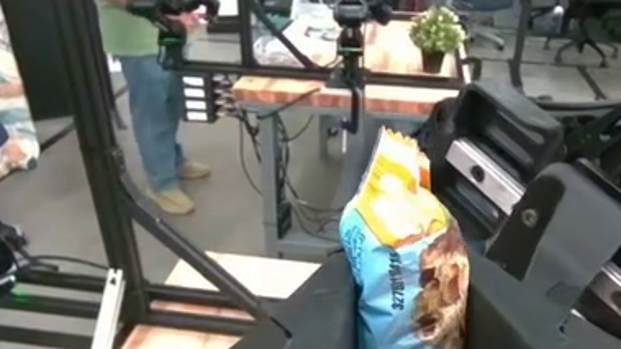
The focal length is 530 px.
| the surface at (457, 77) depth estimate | 1.79 m |
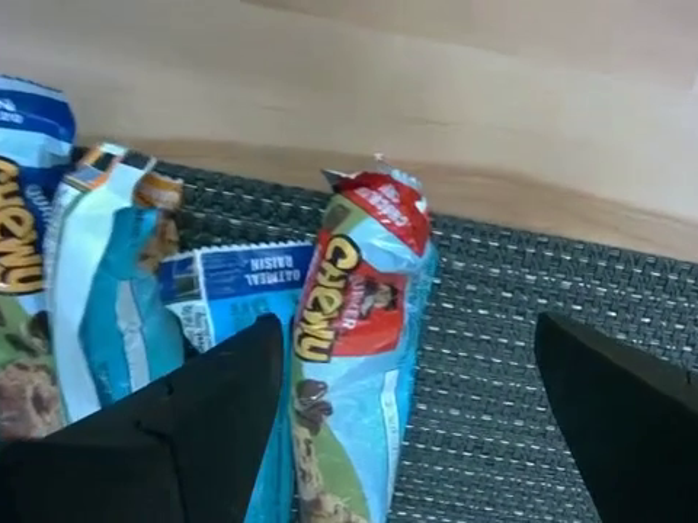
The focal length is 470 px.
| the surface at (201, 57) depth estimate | 0.12 m |
